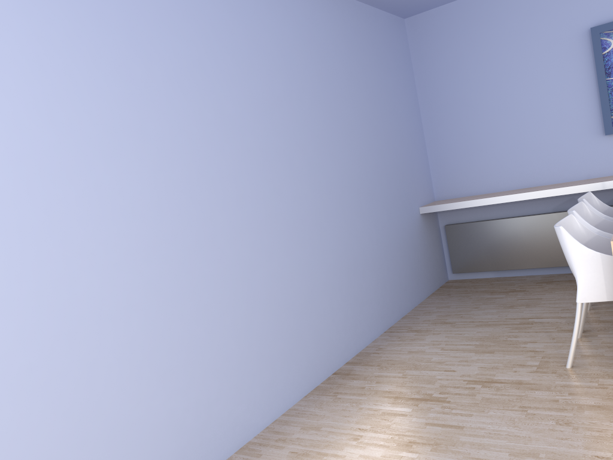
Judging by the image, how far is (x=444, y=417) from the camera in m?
2.66

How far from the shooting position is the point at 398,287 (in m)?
4.53

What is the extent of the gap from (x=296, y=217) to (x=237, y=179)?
1.89 ft

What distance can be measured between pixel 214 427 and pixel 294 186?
5.03ft

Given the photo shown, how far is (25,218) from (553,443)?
231 centimetres

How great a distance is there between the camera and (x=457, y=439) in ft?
7.98

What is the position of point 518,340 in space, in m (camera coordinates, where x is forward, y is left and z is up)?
(3.50, -1.40, -0.73)

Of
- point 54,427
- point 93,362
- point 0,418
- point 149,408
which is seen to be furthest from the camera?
point 149,408

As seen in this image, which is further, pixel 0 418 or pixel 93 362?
pixel 93 362

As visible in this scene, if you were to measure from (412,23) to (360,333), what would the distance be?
3209 mm

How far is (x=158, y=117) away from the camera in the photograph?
2537 millimetres

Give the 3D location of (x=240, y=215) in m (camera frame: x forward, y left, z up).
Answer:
(2.95, 0.36, 0.08)

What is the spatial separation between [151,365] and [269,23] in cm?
221

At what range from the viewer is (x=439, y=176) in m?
5.42

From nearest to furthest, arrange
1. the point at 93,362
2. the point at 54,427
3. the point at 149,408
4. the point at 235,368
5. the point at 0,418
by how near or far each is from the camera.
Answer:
1. the point at 0,418
2. the point at 54,427
3. the point at 93,362
4. the point at 149,408
5. the point at 235,368

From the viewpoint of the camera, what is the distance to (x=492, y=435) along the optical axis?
2416mm

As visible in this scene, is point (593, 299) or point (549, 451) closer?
point (549, 451)

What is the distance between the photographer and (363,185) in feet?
13.8

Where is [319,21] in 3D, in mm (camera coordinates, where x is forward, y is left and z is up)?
(3914, -99, 1538)

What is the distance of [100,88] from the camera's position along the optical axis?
7.51 feet

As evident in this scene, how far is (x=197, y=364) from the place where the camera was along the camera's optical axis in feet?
8.45

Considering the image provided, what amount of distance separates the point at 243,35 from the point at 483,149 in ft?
9.54
